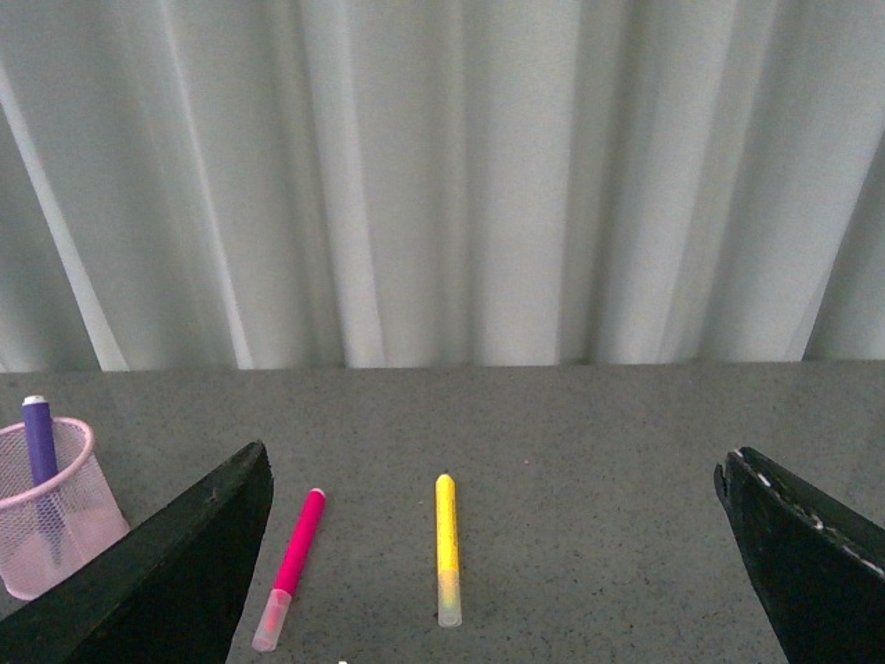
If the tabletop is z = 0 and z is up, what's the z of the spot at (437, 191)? About 19.6 centimeters
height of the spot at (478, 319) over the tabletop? About 4.3 centimeters
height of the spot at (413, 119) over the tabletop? About 27.1 centimeters
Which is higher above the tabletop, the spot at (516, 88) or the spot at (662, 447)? The spot at (516, 88)
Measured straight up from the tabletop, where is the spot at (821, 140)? About 24.6 centimeters
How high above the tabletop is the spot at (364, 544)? About 0.0 centimeters
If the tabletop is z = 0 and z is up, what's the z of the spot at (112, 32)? About 35.0 centimeters
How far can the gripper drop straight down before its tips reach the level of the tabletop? About 27.2 centimeters
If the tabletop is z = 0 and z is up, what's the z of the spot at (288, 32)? About 34.6 centimeters
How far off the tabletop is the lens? About 34.1 centimeters
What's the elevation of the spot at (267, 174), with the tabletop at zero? About 22.0 centimeters
